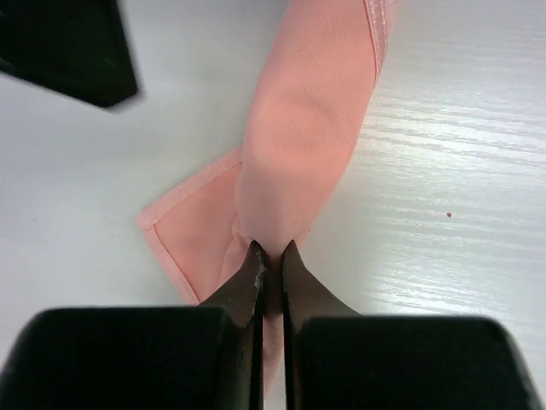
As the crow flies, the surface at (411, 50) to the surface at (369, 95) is 1.2 inches.
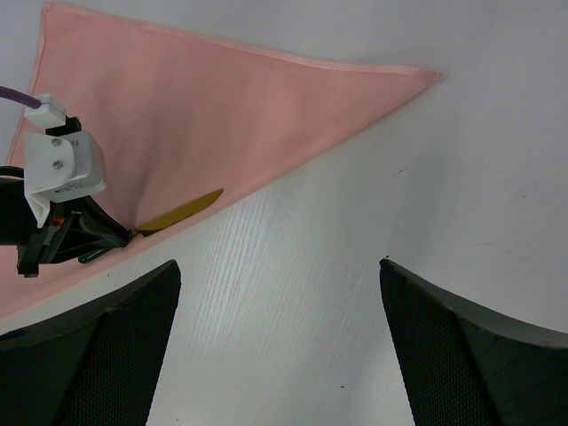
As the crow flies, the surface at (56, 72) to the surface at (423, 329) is 20.5 inches.
